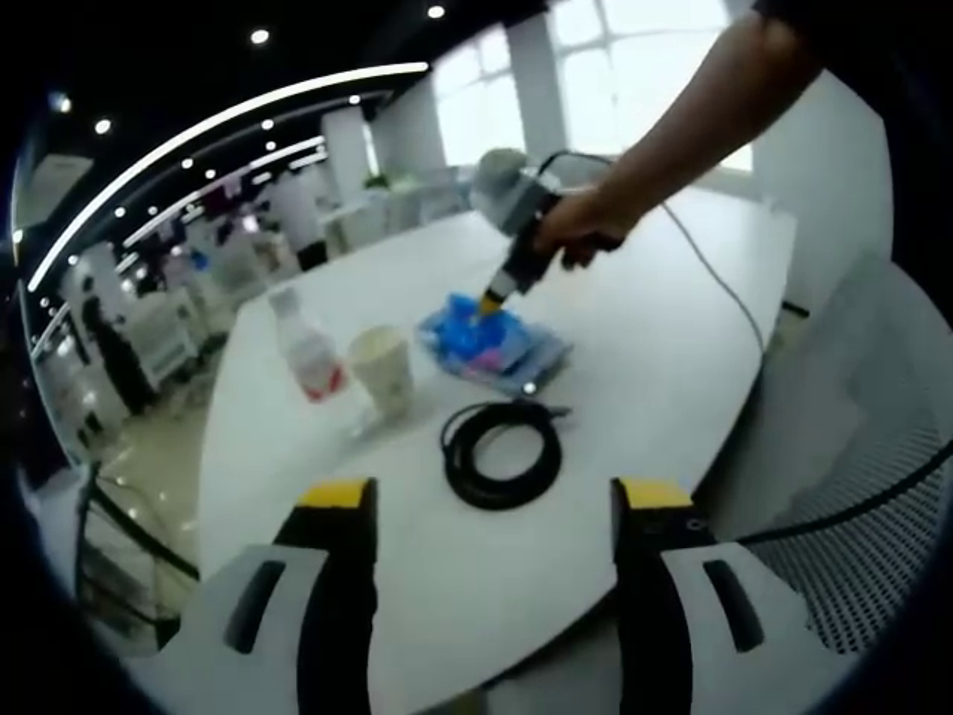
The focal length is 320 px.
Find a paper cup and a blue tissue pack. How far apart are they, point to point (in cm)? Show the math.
Paper cup: pixel (378, 361), depth ≈ 29.1 cm
Blue tissue pack: pixel (504, 353), depth ≈ 35.0 cm
Offset in the image plane ≈ 12.2 cm
Depth offset = 35.0 - 29.1 = 5.9 cm
Distance = √(offset in the image plane² + depth offset²) = √(12.2² + 5.9²) = 13.6 cm
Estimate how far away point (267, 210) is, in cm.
209.0
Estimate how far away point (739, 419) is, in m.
0.246
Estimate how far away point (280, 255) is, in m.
2.155
